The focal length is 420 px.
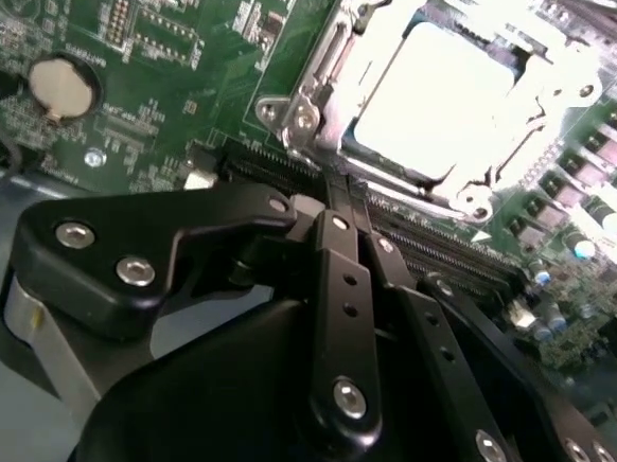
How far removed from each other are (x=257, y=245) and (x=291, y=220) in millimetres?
12

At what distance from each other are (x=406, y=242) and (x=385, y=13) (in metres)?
0.090

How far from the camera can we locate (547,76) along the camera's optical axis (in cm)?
13.6

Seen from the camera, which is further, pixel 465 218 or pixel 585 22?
pixel 465 218

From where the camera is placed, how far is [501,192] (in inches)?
6.55

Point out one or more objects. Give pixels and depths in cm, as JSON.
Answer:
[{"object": "coin battery", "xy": [63, 87], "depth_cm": 13.8}, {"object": "green motherboard", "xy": [158, 35], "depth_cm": 13.4}, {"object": "cpu", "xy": [438, 99], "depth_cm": 13.7}]

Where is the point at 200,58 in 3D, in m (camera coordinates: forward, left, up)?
(0.138, 0.036, 0.057)

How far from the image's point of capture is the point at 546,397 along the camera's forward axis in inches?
3.52

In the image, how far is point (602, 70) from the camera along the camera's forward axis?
139 mm

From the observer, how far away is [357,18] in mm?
127

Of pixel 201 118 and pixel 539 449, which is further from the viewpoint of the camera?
pixel 201 118

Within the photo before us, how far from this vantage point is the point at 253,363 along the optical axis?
0.071 m

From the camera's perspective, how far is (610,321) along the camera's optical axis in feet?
0.680

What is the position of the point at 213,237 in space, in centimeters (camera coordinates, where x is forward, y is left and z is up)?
(9.4, 2.1, -0.2)

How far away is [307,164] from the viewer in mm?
158

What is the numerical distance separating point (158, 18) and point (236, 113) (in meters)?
0.038
